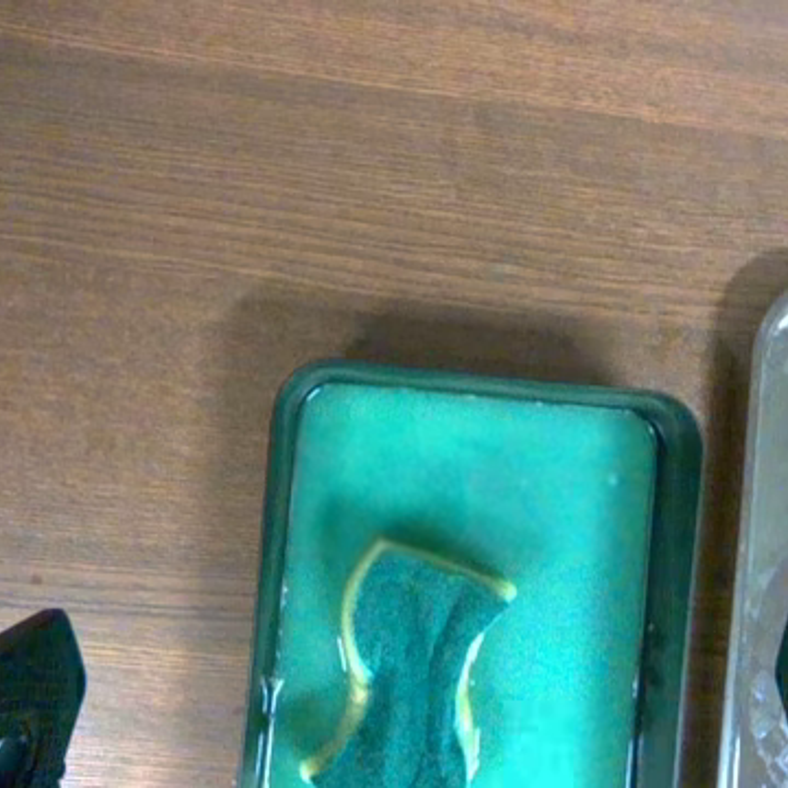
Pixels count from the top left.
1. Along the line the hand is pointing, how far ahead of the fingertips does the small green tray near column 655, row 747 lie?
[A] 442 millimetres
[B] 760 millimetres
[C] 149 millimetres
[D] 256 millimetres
[C] 149 millimetres
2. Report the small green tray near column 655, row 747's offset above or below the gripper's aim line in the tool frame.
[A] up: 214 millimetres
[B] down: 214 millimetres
[B] down: 214 millimetres
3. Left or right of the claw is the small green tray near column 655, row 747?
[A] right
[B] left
[A] right
